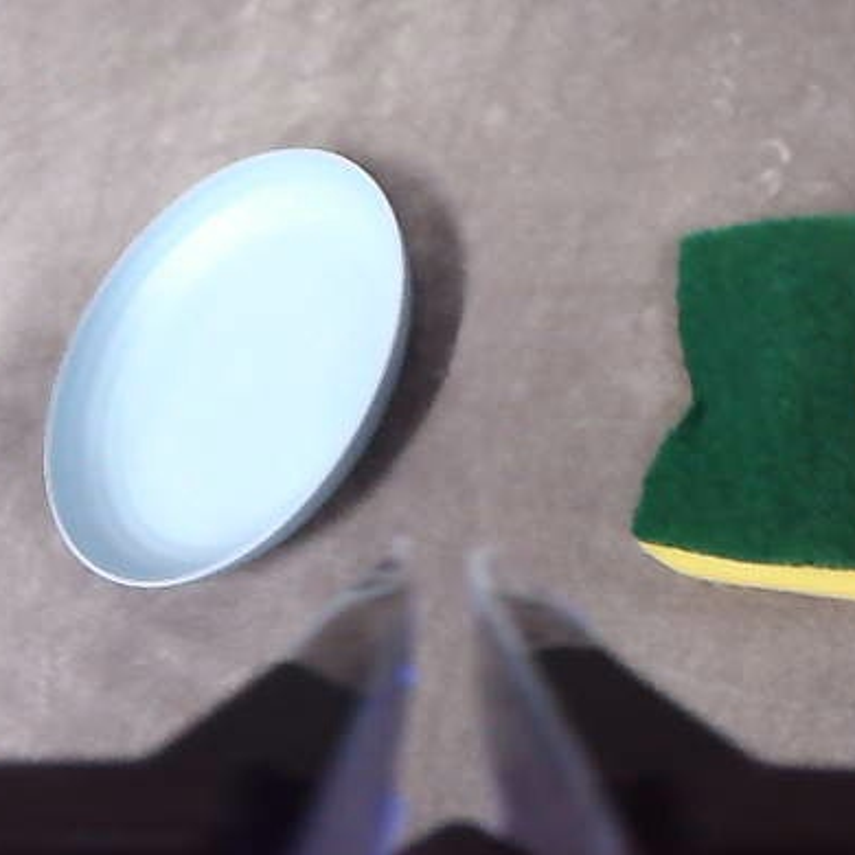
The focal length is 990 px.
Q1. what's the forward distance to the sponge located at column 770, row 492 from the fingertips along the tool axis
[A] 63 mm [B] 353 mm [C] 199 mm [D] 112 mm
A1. D

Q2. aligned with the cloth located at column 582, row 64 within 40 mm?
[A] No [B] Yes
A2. A

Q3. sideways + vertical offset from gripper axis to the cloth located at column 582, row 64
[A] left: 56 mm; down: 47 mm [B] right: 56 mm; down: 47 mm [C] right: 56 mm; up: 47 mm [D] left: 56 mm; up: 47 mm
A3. C

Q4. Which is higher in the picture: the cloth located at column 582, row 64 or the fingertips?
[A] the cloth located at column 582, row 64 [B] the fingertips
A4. A

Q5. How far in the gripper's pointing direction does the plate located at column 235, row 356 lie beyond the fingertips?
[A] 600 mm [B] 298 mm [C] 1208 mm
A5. B

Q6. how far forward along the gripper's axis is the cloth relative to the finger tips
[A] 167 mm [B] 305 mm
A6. B

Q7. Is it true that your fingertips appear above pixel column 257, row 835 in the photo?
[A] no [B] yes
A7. B

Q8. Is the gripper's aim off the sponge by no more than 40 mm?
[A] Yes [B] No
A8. B

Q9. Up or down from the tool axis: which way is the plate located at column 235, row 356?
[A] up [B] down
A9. B

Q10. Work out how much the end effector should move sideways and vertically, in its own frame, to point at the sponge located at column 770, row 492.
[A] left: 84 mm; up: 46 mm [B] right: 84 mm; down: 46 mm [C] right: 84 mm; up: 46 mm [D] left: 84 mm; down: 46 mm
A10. B

